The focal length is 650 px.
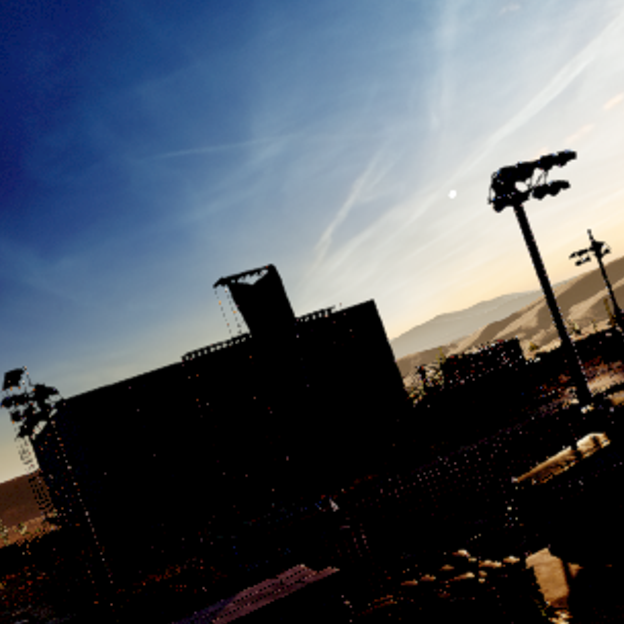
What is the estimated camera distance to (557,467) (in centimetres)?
1712

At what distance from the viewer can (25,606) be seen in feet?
121

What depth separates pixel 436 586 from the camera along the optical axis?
16741 mm

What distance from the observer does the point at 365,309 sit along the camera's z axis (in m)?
51.2
